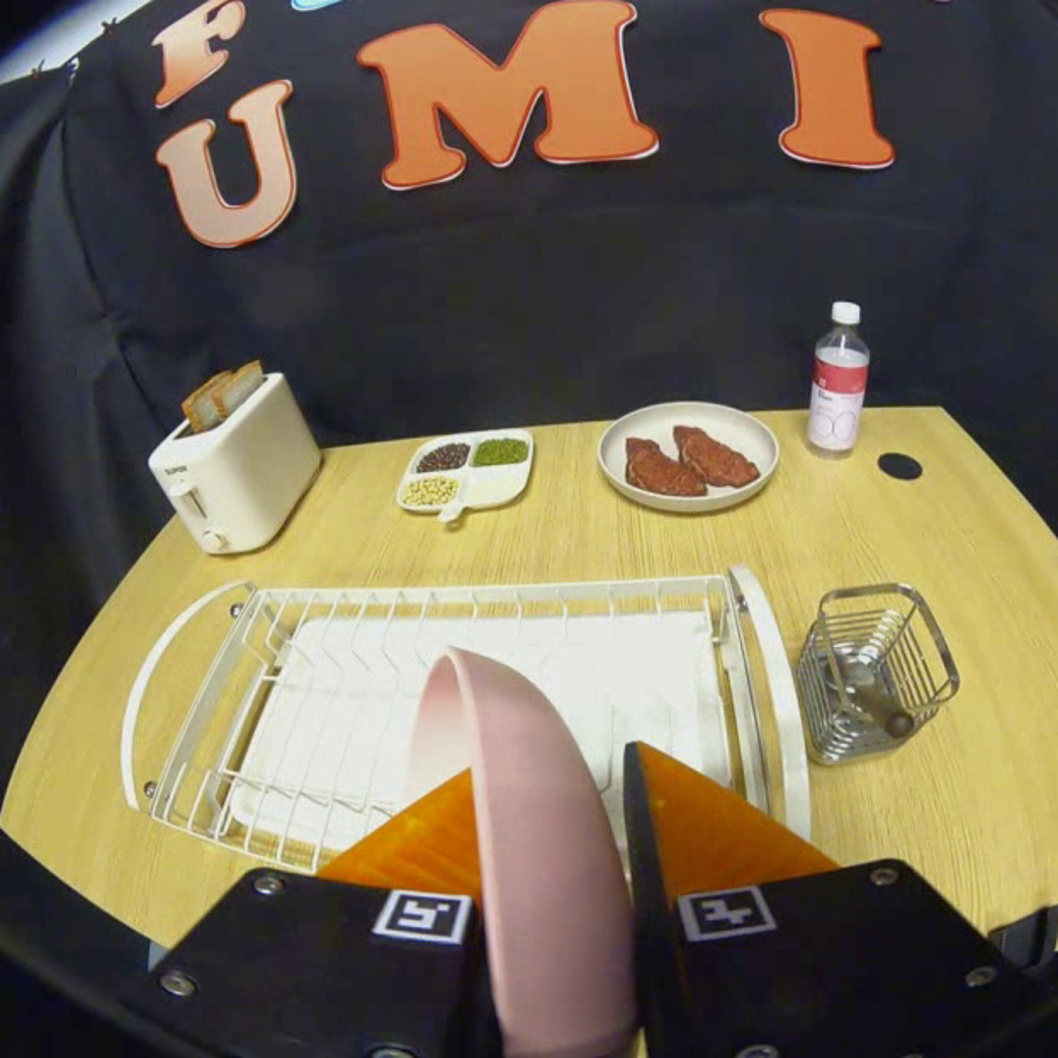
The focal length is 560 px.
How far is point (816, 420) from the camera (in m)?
0.553
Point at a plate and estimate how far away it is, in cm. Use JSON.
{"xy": [649, 422], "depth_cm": 63.9}
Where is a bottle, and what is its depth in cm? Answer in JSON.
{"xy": [838, 354], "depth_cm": 49.3}
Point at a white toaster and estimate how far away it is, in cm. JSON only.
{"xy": [235, 472], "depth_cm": 49.5}
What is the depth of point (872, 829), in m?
0.254
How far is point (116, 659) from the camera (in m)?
0.435
